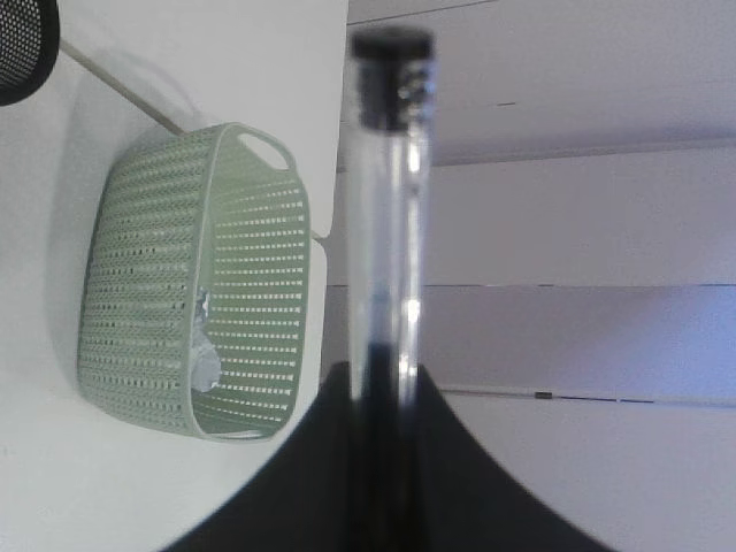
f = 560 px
What would you say the width of the green basket is?
[A] 1.11 m [B] 0.59 m [C] 0.17 m [D] 0.32 m
-> C
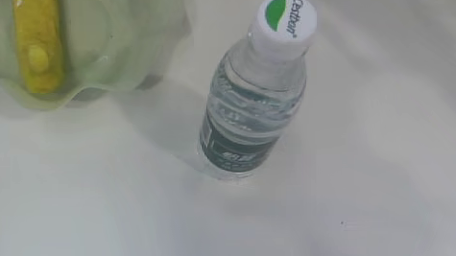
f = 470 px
What would you say the width of the bottle at pixel (257, 85) is?
[A] 0.11 m [B] 0.05 m [C] 0.23 m [D] 0.03 m
-> B
